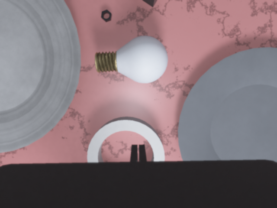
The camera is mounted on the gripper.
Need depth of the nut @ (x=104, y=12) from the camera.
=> Its depth is about 26.9 cm.
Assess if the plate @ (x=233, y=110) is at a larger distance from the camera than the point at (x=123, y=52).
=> Yep.
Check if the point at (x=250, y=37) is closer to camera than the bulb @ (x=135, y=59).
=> Nope.
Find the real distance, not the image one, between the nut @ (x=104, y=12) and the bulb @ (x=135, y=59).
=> That's roughly 9.3 cm.
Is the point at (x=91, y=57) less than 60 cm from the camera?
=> Yep.
